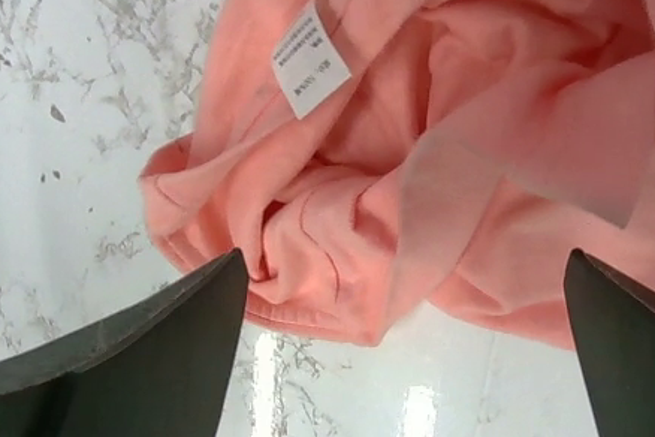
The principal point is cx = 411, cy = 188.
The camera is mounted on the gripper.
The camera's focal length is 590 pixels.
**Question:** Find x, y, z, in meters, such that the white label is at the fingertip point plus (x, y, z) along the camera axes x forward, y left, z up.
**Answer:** (0.033, 0.029, 0.059)

